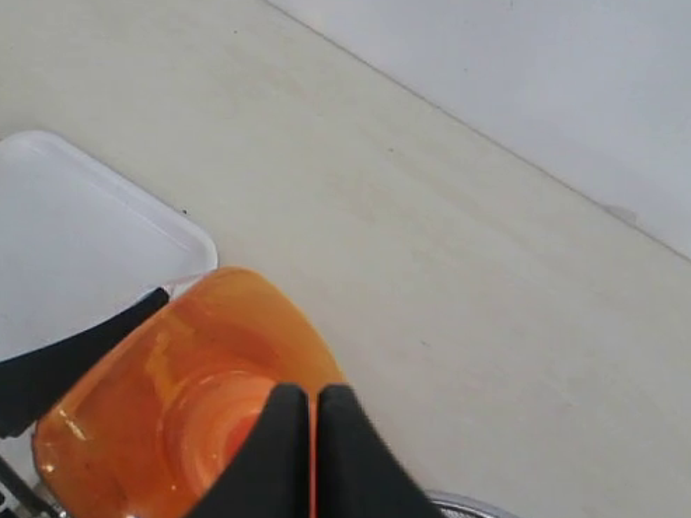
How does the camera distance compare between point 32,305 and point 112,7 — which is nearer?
point 32,305

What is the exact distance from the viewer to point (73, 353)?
25.1 cm

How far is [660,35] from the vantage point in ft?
1.159

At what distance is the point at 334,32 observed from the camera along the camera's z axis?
0.539 meters

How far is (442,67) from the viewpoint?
0.486 m

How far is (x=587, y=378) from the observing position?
1.307 feet

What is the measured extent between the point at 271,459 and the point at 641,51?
1.144 feet

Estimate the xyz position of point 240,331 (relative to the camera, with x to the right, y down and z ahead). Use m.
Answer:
(-0.037, 0.025, 0.241)

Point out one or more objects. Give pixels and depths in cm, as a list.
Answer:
- tray [18,240]: 44.1 cm
- bottle [159,422]: 23.1 cm

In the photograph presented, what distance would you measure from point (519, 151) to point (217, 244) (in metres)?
0.218

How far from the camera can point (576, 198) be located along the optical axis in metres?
0.455

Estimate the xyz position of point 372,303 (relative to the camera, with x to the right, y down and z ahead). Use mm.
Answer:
(16, 27, 422)

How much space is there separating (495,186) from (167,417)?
298 millimetres

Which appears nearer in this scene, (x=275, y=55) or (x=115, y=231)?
(x=115, y=231)

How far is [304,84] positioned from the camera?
0.505 metres

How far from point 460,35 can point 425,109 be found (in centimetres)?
5.9

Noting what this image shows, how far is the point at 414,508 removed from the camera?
0.080 metres
